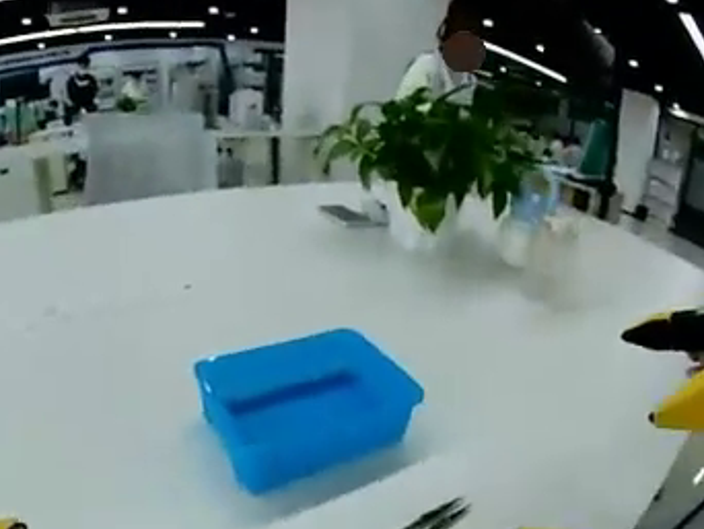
Q1. How do pixel (237,23) and pixel (595,342) compare, which is closer to the camera?
A1. Pixel (595,342)

Q2. Could you estimate how far pixel (258,513) is from the camera?
A2. 0.277 metres

Q3. How far back from the lens is pixel (375,480)?
A3. 0.325 metres

Q4. Based on this photo, what's the distance between pixel (283,521) and pixel (241,367)?
A4. 0.150 metres

Q5. I'm trying to tell which is farther from the camera, pixel (241,367) or pixel (283,521).
A5. Pixel (241,367)

Q6. is pixel (134,83) closer than 6.2 metres to the camera
A6. Yes

Q7. What is the distance between pixel (237,23) and pixel (375,480), measured point to point?
A7. 5.512 metres

Q8. Please estimate how far pixel (595,342) lies from pixel (258,513).
A8. 0.560 metres

